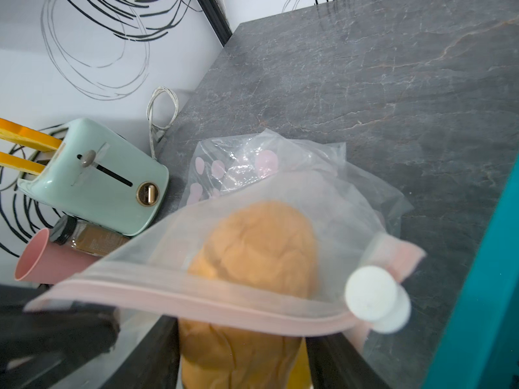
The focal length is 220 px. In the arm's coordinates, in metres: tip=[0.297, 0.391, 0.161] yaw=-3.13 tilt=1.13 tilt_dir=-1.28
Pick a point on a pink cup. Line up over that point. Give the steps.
Pink cup: pixel (49, 262)
Where the gripper would land: (245, 317)
Error right in the picture ≈ -0.367 m
Error up in the picture ≈ 0.087 m
Picture right, in the arm's axes = (cos(yaw), sin(yaw)) = (cos(-3.13), sin(-3.13)) = (-1.000, -0.012)
Picture up, in the arm's axes = (-sin(yaw), cos(yaw)) = (0.012, -1.000)
Move = error right × picture right + error up × picture up = -0.367 × (-1.000, -0.012) + 0.087 × (0.012, -1.000) = (0.368, -0.083) m
New position = tip + move = (0.297, 0.391) + (0.368, -0.083) = (0.665, 0.308) m
Length of the move = √(0.368² + (-0.083)²) = 0.377 m
Already lined up (within 0.02 m)? 0.377 ≥ 0.02, so no
